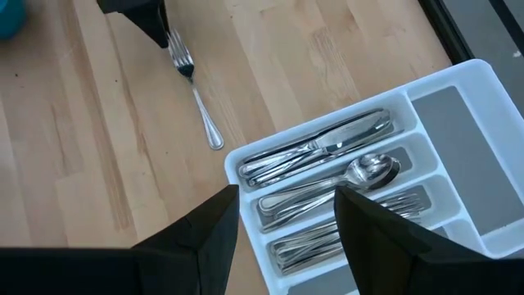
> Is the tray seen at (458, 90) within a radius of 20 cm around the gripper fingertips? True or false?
false
